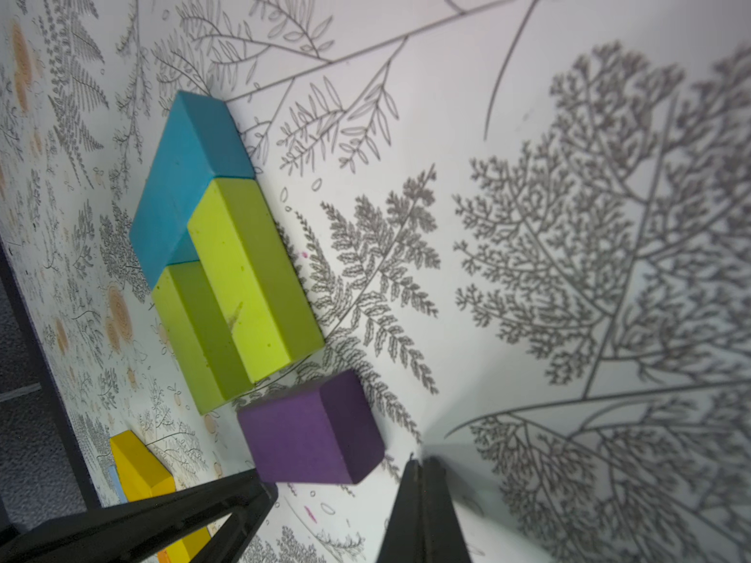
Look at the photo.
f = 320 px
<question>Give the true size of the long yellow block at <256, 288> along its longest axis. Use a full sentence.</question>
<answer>Measured along its longest side, the long yellow block at <256, 288> is about 5.9 centimeters.</answer>
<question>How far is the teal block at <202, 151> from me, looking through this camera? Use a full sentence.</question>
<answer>The teal block at <202, 151> has a depth from the camera of 10.2 centimeters.</answer>
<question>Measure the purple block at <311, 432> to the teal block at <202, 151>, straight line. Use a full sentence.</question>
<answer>The Euclidean distance from the purple block at <311, 432> to the teal block at <202, 151> measures 8.9 centimeters.</answer>
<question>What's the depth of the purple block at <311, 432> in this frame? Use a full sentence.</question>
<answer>The camera is separated from the purple block at <311, 432> by 9.9 centimeters.</answer>
